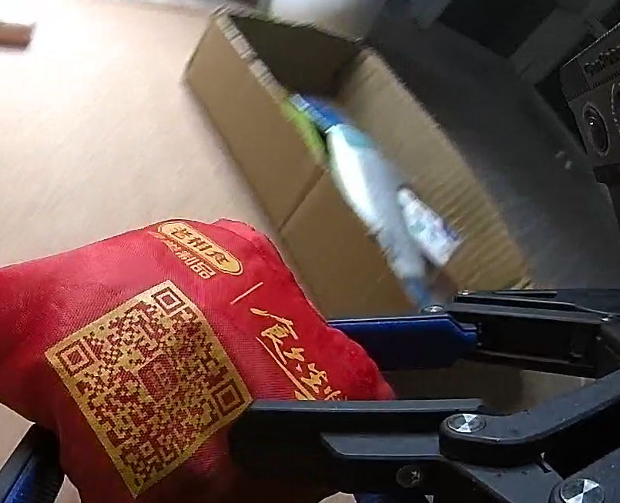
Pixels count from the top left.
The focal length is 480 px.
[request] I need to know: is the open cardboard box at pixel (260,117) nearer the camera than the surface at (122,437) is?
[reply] No.
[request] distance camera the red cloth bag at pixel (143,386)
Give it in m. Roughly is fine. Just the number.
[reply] 0.09
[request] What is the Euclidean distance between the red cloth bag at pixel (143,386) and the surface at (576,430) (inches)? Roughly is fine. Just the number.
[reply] 4
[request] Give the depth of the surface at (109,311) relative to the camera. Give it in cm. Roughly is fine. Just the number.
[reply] 10
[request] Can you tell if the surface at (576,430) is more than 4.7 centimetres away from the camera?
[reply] Yes.
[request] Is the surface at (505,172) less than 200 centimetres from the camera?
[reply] Yes.
